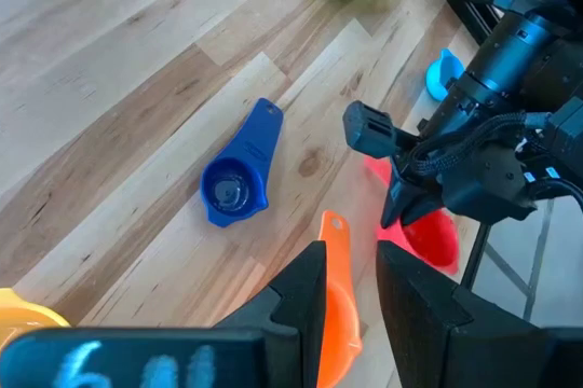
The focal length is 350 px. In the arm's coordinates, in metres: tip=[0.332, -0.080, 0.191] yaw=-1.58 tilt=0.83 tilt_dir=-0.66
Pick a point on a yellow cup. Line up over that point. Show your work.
Yellow cup: pixel (10, 317)
Where the gripper would land: (194, 280)
Offset right in the picture ≈ -0.103 m
Offset up in the picture ≈ -0.023 m
Picture right, in the arm's axes = (cos(yaw), sin(yaw)) = (cos(-1.58), sin(-1.58)) = (-0.009, -1.000)
Picture up, in the arm's axes = (-sin(yaw), cos(yaw)) = (1.000, -0.009)
Move = offset right × picture right + offset up × picture up = -0.103 × (-0.009, -1.000) + (-0.023) × (1.000, -0.009) = (-0.022, 0.103) m
Target = tip + move = (0.332, -0.080) + (-0.022, 0.103) = (0.310, 0.023) m
Length of the move = √((-0.022)² + 0.103²) = 0.105 m
Lined up already (within 0.02 m)? 0.105 ≥ 0.02, so no
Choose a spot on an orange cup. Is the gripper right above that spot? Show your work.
Orange cup: pixel (340, 349)
Where the gripper would land: (194, 280)
Offset right in the picture ≈ 0.103 m
Offset up in the picture ≈ -0.052 m
Picture right, in the arm's axes = (cos(yaw), sin(yaw)) = (cos(-1.58), sin(-1.58)) = (-0.009, -1.000)
Picture up, in the arm's axes = (-sin(yaw), cos(yaw)) = (1.000, -0.009)
Move = offset right × picture right + offset up × picture up = 0.103 × (-0.009, -1.000) + (-0.052) × (1.000, -0.009) = (-0.053, -0.103) m
Target = tip + move = (0.332, -0.080) + (-0.053, -0.103) = (0.279, -0.183) m
Length of the move = √((-0.053)² + (-0.103)²) = 0.116 m
Lined up (within 0.02 m)? 0.116 ≥ 0.02, so no
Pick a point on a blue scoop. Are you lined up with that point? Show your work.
Blue scoop: pixel (235, 174)
Where the gripper would land: (194, 280)
Offset right in the picture ≈ 0.023 m
Offset up in the picture ≈ 0.088 m
Picture right, in the arm's axes = (cos(yaw), sin(yaw)) = (cos(-1.58), sin(-1.58)) = (-0.009, -1.000)
Picture up, in the arm's axes = (-sin(yaw), cos(yaw)) = (1.000, -0.009)
Move = offset right × picture right + offset up × picture up = 0.023 × (-0.009, -1.000) + 0.088 × (1.000, -0.009) = (0.088, -0.024) m
Target = tip + move = (0.332, -0.080) + (0.088, -0.024) = (0.420, -0.104) m
Length of the move = √(0.088² + (-0.024)²) = 0.091 m
Lined up (within 0.02 m)? 0.091 ≥ 0.02, so no
